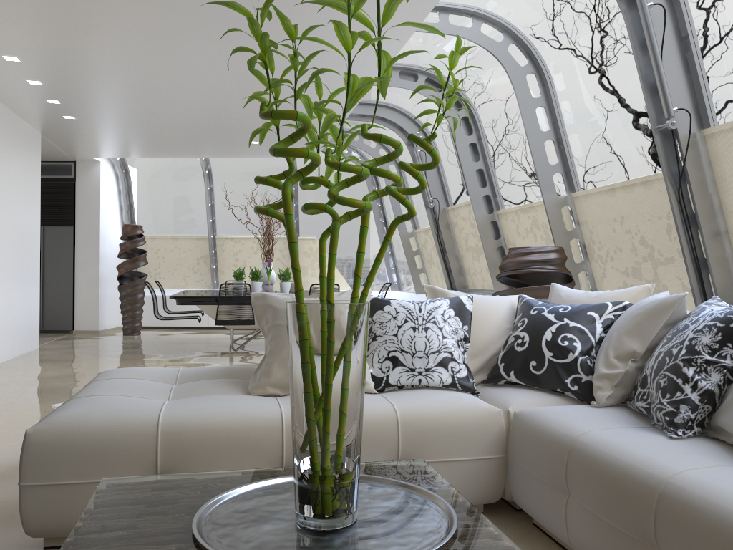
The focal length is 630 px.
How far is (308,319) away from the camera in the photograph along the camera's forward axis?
1.43 meters

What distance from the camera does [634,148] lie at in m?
4.66

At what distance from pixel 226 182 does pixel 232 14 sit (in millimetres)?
7139

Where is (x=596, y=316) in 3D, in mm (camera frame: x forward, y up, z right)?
(2896, -191, 1050)

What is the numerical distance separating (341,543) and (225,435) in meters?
1.11

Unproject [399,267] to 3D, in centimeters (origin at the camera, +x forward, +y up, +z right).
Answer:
(1170, 14, 61)

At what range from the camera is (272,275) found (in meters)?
9.02

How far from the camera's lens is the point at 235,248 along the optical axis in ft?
38.9

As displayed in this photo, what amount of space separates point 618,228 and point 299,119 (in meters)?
4.18

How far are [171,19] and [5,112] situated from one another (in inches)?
142

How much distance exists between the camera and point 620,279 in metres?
5.18

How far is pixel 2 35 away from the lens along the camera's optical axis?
16.6 feet

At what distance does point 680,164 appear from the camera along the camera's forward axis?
4020 mm

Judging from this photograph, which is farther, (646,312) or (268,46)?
(646,312)

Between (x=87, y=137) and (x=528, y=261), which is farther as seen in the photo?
(x=87, y=137)

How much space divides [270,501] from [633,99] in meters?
4.06

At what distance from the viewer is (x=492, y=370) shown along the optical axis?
3040 mm

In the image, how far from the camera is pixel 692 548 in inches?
62.4

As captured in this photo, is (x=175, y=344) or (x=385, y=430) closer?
(x=385, y=430)

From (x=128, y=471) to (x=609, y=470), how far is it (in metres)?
1.65

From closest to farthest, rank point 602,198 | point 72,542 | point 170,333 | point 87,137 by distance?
point 72,542, point 602,198, point 87,137, point 170,333

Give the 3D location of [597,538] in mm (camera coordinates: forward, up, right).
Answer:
(1985, -825, 722)

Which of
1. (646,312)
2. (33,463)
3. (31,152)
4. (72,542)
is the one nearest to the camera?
(72,542)
